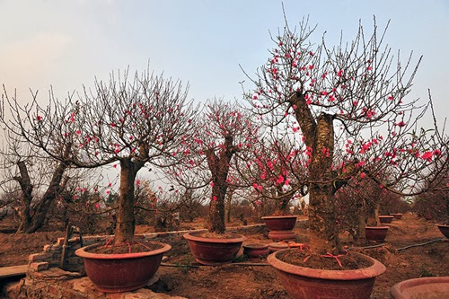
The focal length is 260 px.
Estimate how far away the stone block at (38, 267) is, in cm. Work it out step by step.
Opposite edges: (28, 267), (48, 266)
Actual size: about 37.0 cm
Size in pixels = sqrt((48 - 28)^2 + (267 - 266)^2) = 20 px
Depth = focal length * actual size / size in pixels = 260 * 37.0 / 20 = 481.0 cm
